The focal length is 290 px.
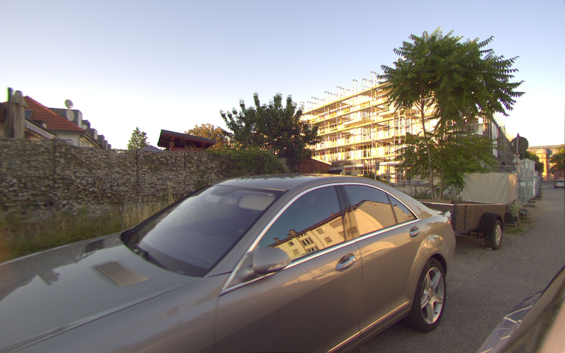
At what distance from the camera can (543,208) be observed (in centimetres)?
1356

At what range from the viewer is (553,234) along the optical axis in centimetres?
753

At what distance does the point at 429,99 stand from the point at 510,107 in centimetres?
300

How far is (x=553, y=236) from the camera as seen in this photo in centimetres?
728

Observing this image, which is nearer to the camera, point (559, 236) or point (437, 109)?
point (559, 236)

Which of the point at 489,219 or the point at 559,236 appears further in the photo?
the point at 559,236

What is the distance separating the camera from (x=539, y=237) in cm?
712

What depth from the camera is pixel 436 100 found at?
9829mm

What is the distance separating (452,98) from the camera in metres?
9.24

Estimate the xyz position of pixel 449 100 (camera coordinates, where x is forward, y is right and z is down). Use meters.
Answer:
(9.75, 5.71, -2.32)

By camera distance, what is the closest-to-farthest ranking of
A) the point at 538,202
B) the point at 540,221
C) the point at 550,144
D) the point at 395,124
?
the point at 540,221
the point at 538,202
the point at 395,124
the point at 550,144

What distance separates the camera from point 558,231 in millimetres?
7935

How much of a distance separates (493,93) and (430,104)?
5.83 ft

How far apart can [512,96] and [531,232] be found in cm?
450

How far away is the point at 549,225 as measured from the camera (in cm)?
887

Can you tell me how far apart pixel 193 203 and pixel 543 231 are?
9664 millimetres

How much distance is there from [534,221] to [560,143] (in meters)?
50.7

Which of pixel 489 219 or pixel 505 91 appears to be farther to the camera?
pixel 505 91

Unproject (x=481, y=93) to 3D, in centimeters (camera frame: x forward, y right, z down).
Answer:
(926, 643, -243)

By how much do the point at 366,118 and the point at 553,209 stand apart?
84.2 ft

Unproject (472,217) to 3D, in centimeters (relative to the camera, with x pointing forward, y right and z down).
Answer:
(567, 376, 84)

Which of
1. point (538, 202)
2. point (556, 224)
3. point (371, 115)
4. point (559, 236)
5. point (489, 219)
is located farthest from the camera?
point (371, 115)

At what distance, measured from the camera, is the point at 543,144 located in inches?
1845
